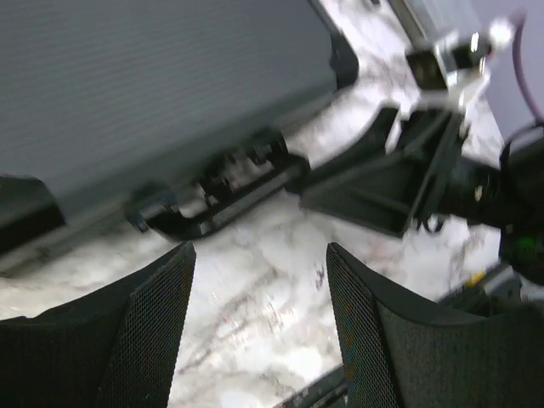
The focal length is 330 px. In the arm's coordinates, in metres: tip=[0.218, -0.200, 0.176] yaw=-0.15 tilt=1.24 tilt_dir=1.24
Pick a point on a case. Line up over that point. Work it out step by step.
Case: pixel (127, 93)
Spot straight below the gripper: (220, 266)
Gap right in the image ≈ -0.063 m
Gap up in the image ≈ 0.101 m
Image right, in the arm's axes = (cos(yaw), sin(yaw)) = (cos(-0.15), sin(-0.15)) = (0.989, -0.149)
Image up, in the arm's axes = (-sin(yaw), cos(yaw)) = (0.149, 0.989)
Move = gap right · image right + gap up · image up = -0.063 · (0.989, -0.149) + 0.101 · (0.149, 0.989) = (-0.047, 0.109) m
Target = tip + move = (0.218, -0.200) + (-0.047, 0.109) = (0.171, -0.091) m
Length of the move = √((-0.047)² + 0.109²) = 0.119 m
Lined up to begin with (within 0.02 m)? 0.119 ≥ 0.02, so no
